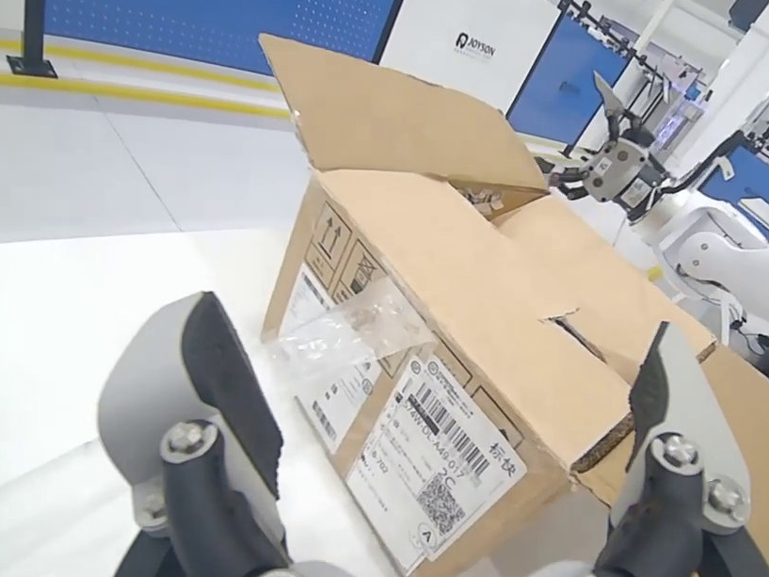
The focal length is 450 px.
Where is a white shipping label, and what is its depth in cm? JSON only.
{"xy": [433, 466], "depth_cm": 25.1}
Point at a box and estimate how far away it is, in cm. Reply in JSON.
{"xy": [424, 190], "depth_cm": 33.3}
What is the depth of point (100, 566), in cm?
22.2
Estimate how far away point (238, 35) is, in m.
1.887
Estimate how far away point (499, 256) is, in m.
0.305
